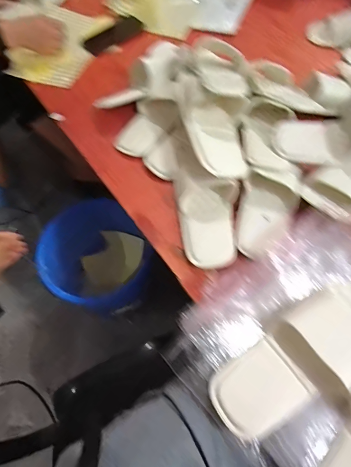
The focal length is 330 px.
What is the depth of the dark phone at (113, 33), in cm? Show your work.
Edge pixels: (87, 51), (139, 20)
Real size parallel to the image plane ≈ 15.8 cm
Apparent size = √((139 - 87)² + (51 - 20)²) = 61 px
Distance from the camera = focal length × real size / apparent size = 330 × 15.8 / 61 = 85.5 cm
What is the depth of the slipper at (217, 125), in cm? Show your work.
Edge pixels: (180, 73), (243, 177)
Real size parallel to the image plane ≈ 21.8 cm
Apparent size = √((243 - 180)² + (177 - 73)²) = 122 px
Distance from the camera = focal length × real size / apparent size = 330 × 21.8 / 122 = 59.0 cm
